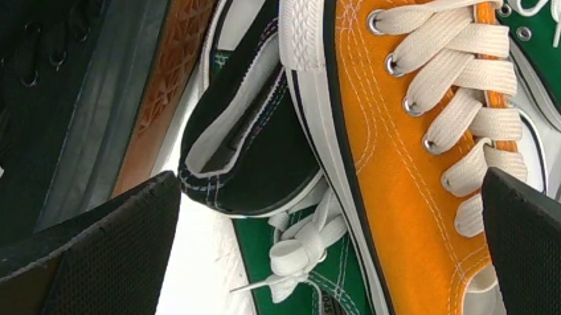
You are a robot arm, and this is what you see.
Starting at the middle of the photo, does the path to the orange shoe at pixel 417,127 head away from or towards the right border?
Answer: Towards.
If my eyes are on the all-black shoe at pixel 19,29 and I'm where the camera is, should I glance right or left to spot the orange shoe at pixel 417,127?
Answer: Right.
Say someone nudges the all-black shoe at pixel 19,29 straight toward the middle of the picture. Would it slide left or right?
Answer: Right.
If the image is revealed gradually from the bottom up, which of the orange shoe at pixel 417,127 or the all-black shoe at pixel 19,29 appears first?
Answer: The orange shoe.
